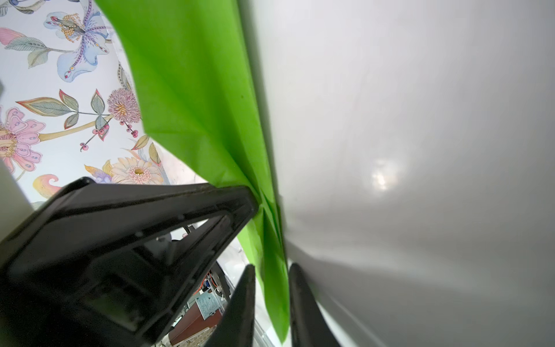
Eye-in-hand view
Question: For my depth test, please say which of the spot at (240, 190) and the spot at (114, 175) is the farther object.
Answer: The spot at (114, 175) is deeper.

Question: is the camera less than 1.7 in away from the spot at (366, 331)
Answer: no

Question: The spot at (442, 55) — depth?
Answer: It's 1.1 in away.

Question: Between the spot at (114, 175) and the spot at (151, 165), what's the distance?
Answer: approx 3.7 in

